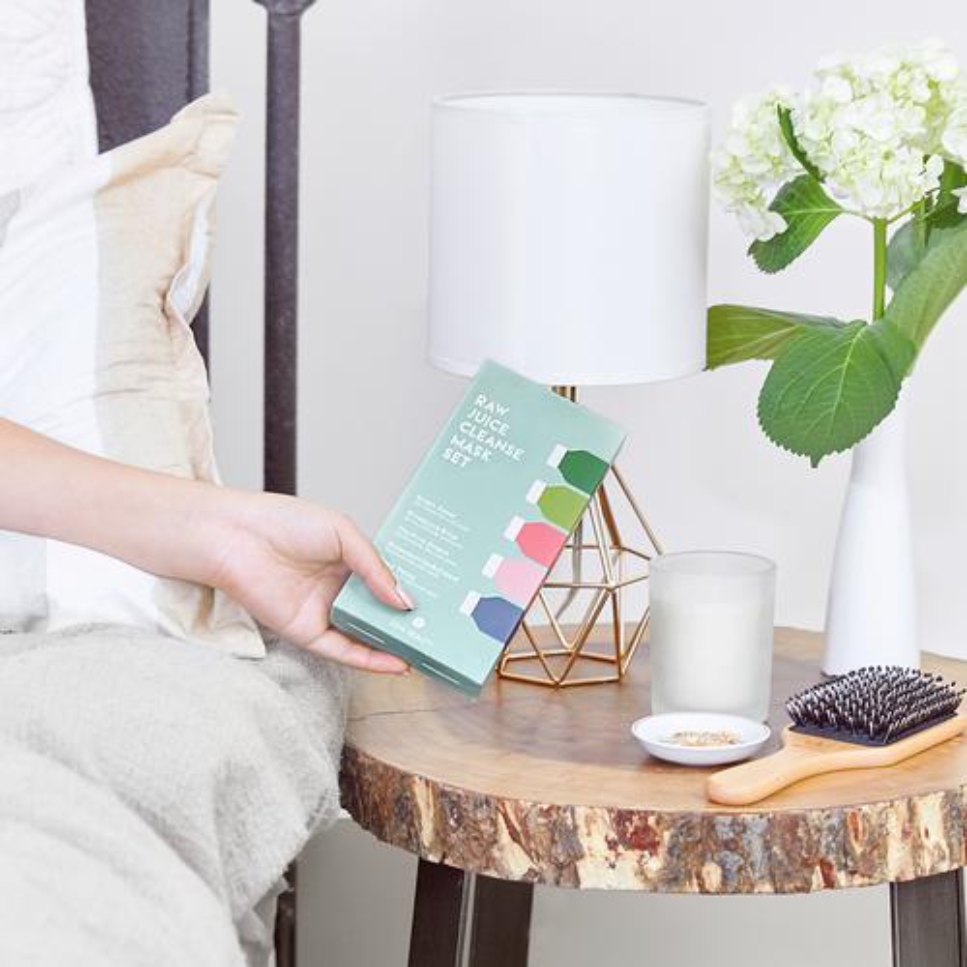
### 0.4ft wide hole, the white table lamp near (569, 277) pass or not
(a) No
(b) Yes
(a) No

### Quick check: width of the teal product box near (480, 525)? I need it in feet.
0.3ft

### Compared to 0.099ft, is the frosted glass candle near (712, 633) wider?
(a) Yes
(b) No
(a) Yes

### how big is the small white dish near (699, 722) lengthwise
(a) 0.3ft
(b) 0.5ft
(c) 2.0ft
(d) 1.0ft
(a) 0.3ft

